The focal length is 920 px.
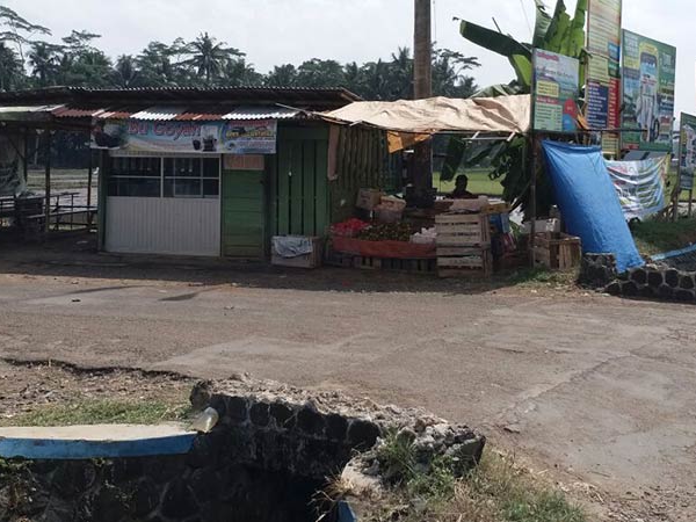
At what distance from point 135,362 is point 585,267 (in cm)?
722

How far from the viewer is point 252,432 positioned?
668cm

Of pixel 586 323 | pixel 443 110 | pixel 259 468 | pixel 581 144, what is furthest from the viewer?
pixel 581 144

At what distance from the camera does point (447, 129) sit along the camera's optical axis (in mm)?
14003

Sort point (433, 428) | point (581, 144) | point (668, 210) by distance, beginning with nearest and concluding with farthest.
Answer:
point (433, 428) → point (581, 144) → point (668, 210)

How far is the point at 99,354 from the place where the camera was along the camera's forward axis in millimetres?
8884

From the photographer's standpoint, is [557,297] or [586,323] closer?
[586,323]

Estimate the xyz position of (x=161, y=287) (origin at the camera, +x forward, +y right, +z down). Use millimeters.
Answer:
(13956, -2809, 394)

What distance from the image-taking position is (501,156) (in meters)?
18.1

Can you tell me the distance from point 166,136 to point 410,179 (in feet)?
16.2

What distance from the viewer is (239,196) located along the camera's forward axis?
16718mm

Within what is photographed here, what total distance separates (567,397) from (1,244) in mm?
14914

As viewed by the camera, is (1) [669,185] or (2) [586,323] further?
(1) [669,185]

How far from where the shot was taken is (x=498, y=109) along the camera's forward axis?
48.9 ft

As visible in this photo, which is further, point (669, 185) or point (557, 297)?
point (669, 185)

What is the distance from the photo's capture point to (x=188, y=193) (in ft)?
56.2

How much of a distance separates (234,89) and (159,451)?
422 inches

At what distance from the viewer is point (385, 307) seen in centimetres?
1182

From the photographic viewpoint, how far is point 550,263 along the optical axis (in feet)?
46.1

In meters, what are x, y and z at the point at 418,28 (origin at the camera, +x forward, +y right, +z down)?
(16.64, 1.28, -4.23)

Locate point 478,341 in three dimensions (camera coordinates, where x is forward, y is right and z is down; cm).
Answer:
(956, 137, 84)

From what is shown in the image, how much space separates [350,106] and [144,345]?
7.27 m

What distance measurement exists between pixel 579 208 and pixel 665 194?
8.13 meters
